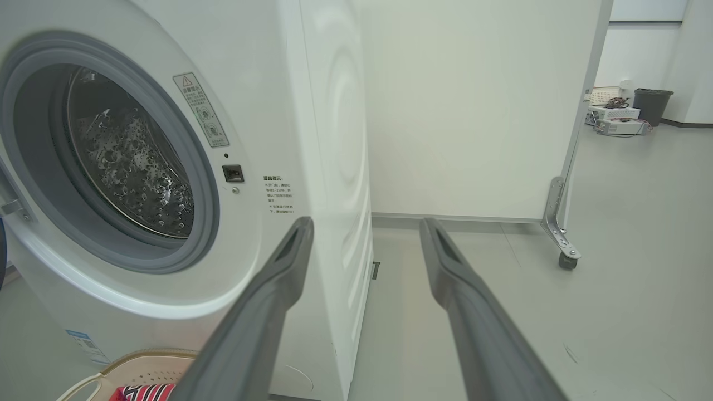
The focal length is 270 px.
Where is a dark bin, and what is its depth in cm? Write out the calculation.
Location: (652, 104)
Opposite edges: (649, 123), (654, 89)
Span in the image = √((654 − 649)² + (123 − 89)²) = 34 px
Actual span ≈ 26.5 cm
Depth = focal length × actual span ÷ span in the image = 270 × 26.5 ÷ 34 = 210.4 cm
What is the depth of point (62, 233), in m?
0.41
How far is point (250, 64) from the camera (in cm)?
23.9
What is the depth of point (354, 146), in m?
0.51
